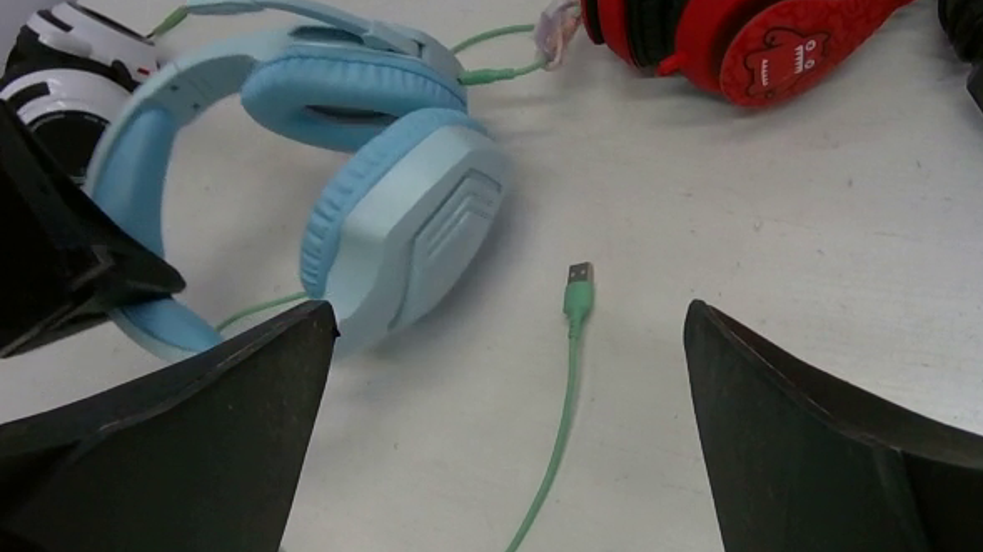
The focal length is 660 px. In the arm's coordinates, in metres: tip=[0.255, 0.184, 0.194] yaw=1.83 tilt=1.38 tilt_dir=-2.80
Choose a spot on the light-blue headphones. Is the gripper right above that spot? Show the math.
Light-blue headphones: at (359, 197)
Where the gripper would land: (672, 450)
Offset right in the image: about -0.097 m
Offset up in the image: about 0.088 m
Image right, in the arm's axes = (cos(yaw), sin(yaw)) = (cos(1.83), sin(1.83)) = (-0.256, 0.967)
Image up, in the arm's axes = (-sin(yaw), cos(yaw)) = (-0.967, -0.256)
Move = offset right * image right + offset up * image up = -0.097 * (-0.256, 0.967) + 0.088 * (-0.967, -0.256) = (-0.060, -0.116) m
Goal = tip + move = (0.255, 0.184) + (-0.060, -0.116) = (0.195, 0.068) m
Length of the move = sqrt((-0.060)^2 + (-0.116)^2) = 0.131 m
Lined up (within 0.02 m)? 0.131 >= 0.02, so no
